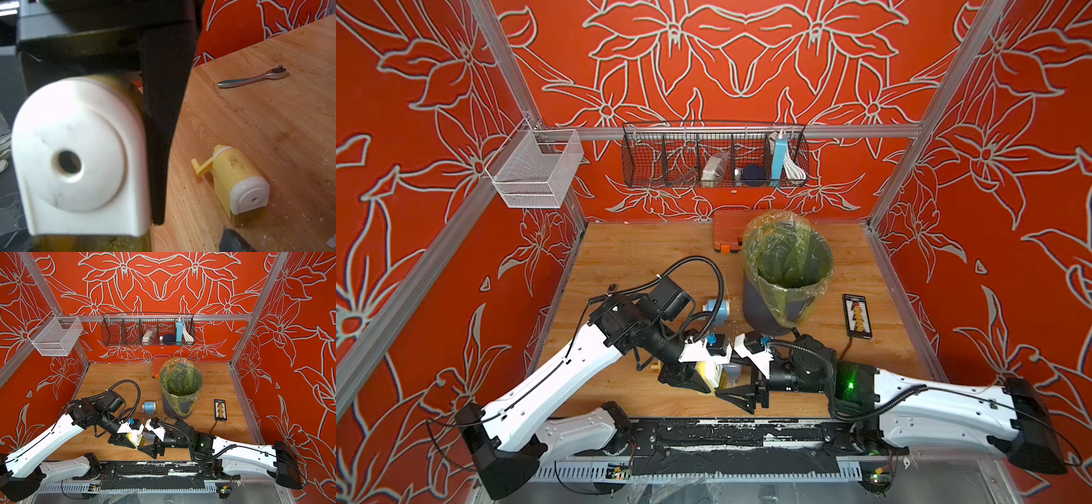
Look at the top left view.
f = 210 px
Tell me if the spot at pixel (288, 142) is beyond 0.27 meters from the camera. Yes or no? yes
